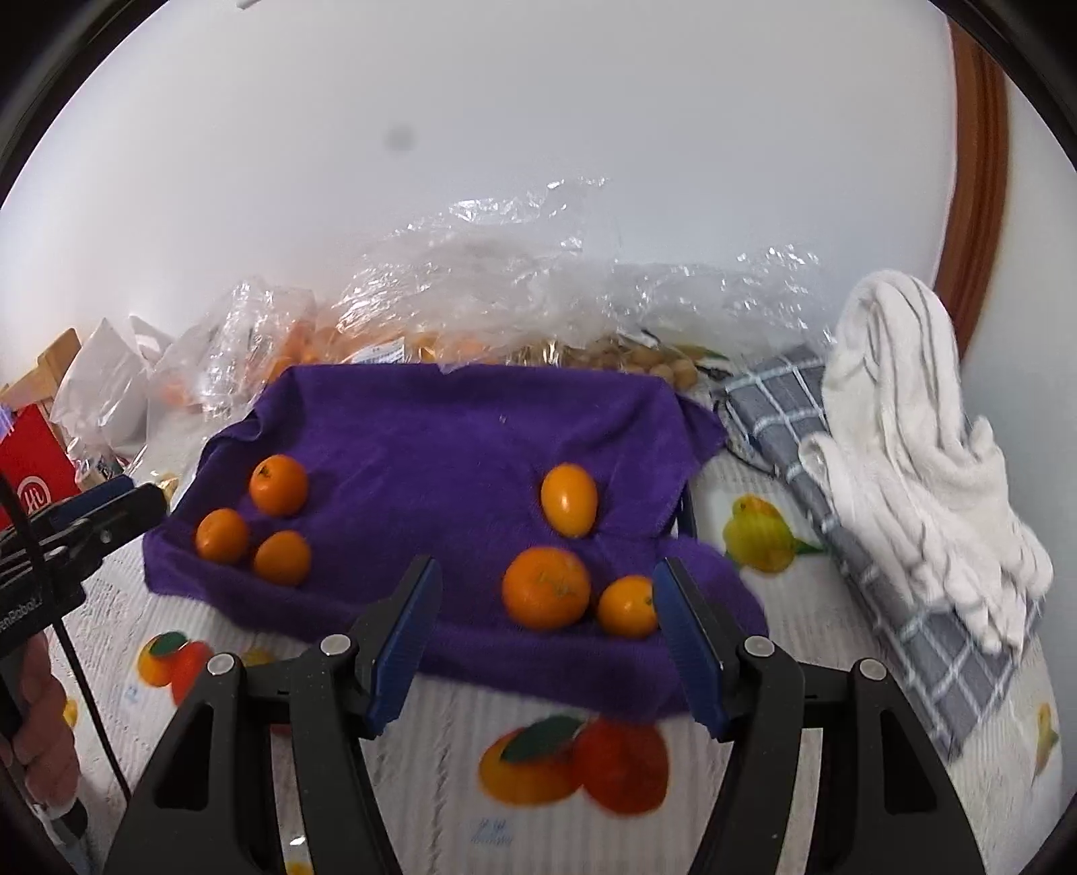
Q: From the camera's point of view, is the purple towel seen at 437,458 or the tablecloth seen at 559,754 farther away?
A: The purple towel.
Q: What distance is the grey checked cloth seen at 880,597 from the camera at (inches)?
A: 6.7 in.
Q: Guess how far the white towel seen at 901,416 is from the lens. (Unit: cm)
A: 18.6 cm.
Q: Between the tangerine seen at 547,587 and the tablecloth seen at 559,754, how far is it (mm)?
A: 79 mm.
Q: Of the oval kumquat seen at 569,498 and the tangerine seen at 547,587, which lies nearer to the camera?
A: The tangerine.
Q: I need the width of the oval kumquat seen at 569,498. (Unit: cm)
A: 3.2 cm.
